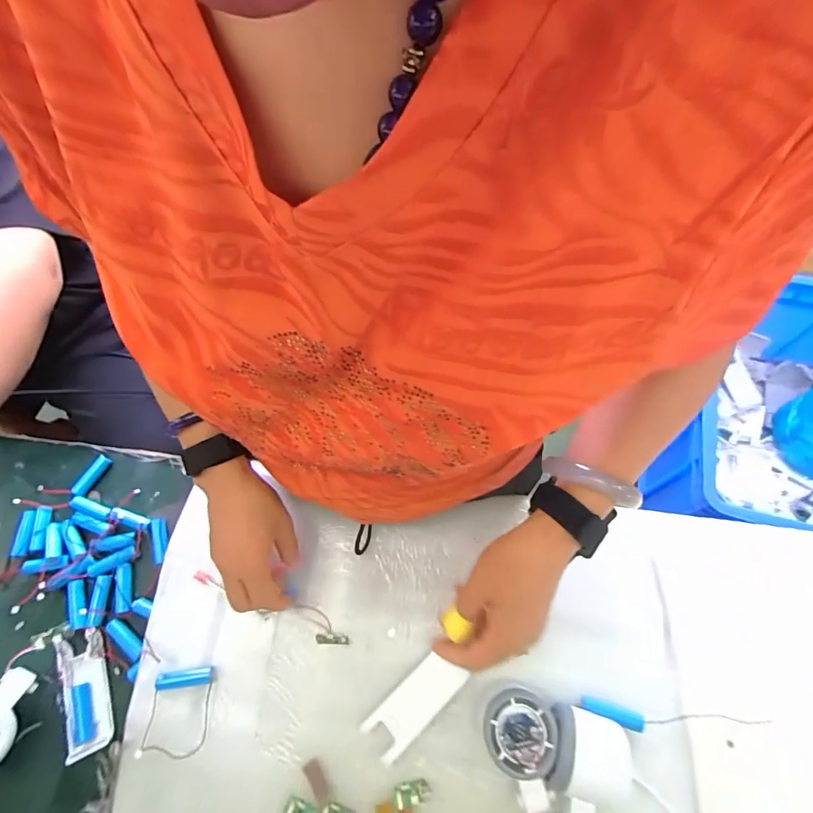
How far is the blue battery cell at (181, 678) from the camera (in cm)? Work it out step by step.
Edges: (154, 683), (214, 674)
Real size ≈ 5.7 cm
Size in pixels = √((214 − 154)² + (683 − 674)²) = 61 px
Focal length ≈ 430 px
Depth = focal length × real size ÷ size in pixels = 430 × 5.7 ÷ 61 = 40.2 cm
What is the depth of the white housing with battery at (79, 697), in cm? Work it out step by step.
Edges: (61, 633), (75, 763)
Real size ≈ 12.7 cm
Size in pixels = √((75 − 61)² + (763 − 633)²) = 131 px
Depth = focal length × real size ÷ size in pixels = 430 × 12.7 ÷ 131 = 41.7 cm
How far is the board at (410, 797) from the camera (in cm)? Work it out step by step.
Edges: (394, 794), (430, 794)
Real size ≈ 3.1 cm
Size in pixels = 430 − 394 = 36 px
Depth = focal length × real size ÷ size in pixels = 430 × 3.1 ÷ 36 = 37.0 cm
